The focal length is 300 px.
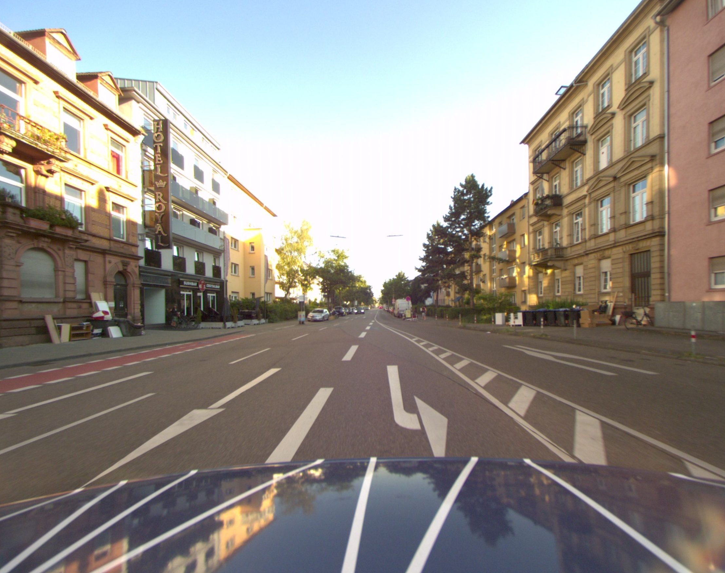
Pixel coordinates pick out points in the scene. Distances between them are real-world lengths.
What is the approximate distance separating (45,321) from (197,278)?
1309 cm

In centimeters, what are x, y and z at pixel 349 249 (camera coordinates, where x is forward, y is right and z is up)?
(4214, -164, 500)

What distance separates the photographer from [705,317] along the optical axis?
1149 centimetres

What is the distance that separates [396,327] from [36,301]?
19267mm

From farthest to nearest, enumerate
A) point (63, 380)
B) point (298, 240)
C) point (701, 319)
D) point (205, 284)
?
point (298, 240)
point (205, 284)
point (701, 319)
point (63, 380)

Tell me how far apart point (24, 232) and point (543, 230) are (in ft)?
105

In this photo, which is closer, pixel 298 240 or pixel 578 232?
pixel 578 232

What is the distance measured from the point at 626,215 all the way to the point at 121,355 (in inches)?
1021

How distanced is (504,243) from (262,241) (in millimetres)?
27810

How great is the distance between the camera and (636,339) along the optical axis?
12.4 meters

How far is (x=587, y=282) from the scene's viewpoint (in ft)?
65.0

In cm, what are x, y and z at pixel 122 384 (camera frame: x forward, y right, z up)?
(723, -572, -236)

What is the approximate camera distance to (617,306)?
54.8 ft

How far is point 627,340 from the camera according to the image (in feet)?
40.5

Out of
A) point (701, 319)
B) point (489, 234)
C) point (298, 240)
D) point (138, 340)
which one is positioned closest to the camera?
point (701, 319)

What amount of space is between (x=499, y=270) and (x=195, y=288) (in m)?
31.7

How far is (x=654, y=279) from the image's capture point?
573 inches

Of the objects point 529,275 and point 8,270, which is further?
point 529,275

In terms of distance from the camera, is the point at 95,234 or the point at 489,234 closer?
the point at 95,234

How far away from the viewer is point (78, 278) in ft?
54.4

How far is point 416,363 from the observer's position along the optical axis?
8.18m

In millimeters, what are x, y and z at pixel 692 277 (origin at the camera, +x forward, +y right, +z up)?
(12979, 14955, 391)

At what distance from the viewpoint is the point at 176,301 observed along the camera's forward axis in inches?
929
